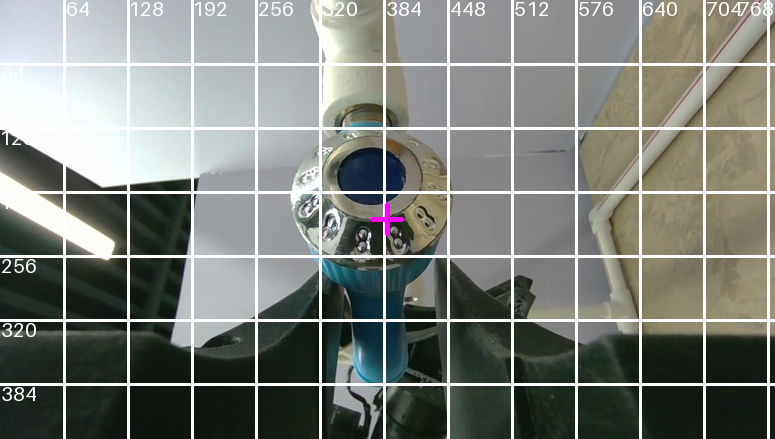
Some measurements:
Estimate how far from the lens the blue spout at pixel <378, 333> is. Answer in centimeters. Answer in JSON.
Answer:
{"answer_cm": 12.2}
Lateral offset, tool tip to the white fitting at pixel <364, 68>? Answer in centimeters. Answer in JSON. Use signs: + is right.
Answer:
{"right_cm": -1.1}
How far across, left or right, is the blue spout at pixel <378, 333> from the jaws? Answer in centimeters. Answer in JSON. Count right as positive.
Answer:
{"right_cm": -0.4}
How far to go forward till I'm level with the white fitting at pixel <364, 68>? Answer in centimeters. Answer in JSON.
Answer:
{"answer_cm": 6.8}
